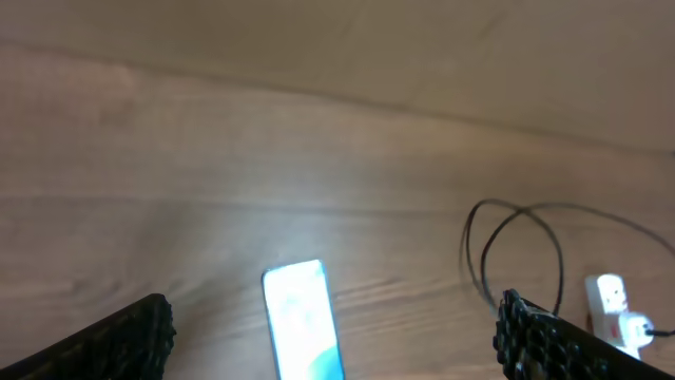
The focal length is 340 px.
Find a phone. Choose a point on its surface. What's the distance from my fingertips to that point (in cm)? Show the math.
Where the fingertips would meet: pixel (335, 312), depth ≈ 9.5 cm
Phone: pixel (304, 323), depth ≈ 40.2 cm
Ahead = object depth − fingertip depth = 40.2 − 9.5 = 30.7 cm
Right of the fingertips ≈ -3.9 cm
Down from the fingertips ≈ 12.2 cm
Distance = √(ahead² + right² + down²) = √(30.7² + (-3.9)² + 12.2²) = 33.3 cm
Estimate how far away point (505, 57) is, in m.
0.419
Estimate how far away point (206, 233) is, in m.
0.398
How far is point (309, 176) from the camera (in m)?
0.457
